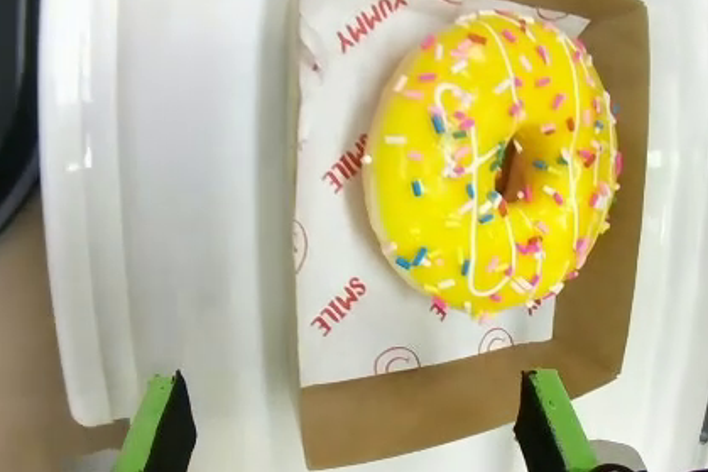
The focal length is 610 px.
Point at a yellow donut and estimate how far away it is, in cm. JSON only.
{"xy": [501, 104], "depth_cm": 16.1}
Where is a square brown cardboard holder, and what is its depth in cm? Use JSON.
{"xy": [411, 410], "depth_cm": 18.4}
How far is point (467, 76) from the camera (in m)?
0.158
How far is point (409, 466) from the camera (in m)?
0.211
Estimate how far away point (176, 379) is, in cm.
13.3
